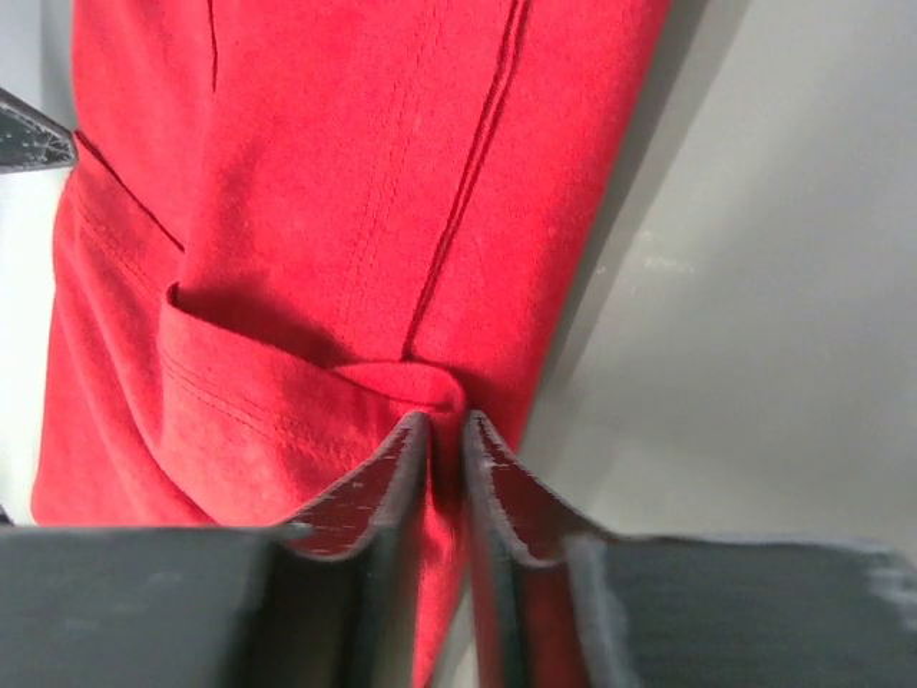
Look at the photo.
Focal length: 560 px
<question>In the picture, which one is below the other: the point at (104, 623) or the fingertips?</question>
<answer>the point at (104, 623)</answer>
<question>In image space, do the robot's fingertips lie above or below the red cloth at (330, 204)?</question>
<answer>below</answer>
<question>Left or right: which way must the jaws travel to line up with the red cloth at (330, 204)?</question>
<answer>left</answer>
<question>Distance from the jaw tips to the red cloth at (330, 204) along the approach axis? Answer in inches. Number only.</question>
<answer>2.0</answer>
